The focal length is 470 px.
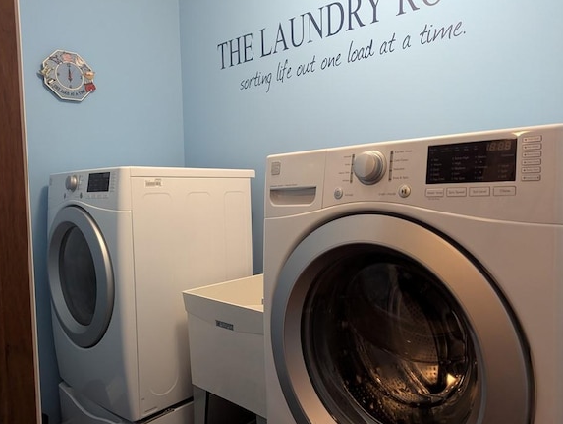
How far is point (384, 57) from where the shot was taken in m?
1.63

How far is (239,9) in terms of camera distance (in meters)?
2.12

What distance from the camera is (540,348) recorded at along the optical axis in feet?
2.33

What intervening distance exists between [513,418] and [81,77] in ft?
6.75

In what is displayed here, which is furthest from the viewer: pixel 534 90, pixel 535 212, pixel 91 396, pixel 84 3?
pixel 84 3

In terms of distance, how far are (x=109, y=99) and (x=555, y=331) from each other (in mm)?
2050

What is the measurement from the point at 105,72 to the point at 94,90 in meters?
0.11

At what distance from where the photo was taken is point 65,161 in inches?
80.5

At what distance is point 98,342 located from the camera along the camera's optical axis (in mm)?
1620

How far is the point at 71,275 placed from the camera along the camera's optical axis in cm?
183

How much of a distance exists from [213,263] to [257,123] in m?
0.68

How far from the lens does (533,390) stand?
0.72 metres

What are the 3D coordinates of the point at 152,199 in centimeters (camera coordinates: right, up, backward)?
(-43, 4, -157)

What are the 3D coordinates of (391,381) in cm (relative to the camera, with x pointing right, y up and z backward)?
(24, -38, -103)

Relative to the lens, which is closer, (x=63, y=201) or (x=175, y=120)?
(x=63, y=201)

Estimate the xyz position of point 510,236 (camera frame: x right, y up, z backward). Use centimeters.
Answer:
(36, -4, -73)

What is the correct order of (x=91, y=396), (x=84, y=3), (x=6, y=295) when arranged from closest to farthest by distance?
(x=6, y=295), (x=91, y=396), (x=84, y=3)

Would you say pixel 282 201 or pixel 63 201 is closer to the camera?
pixel 282 201

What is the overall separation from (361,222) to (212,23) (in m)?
1.72

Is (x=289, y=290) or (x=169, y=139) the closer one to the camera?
(x=289, y=290)

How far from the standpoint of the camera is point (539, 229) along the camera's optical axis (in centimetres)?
70

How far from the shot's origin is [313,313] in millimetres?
1056

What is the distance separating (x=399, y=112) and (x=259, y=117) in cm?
69
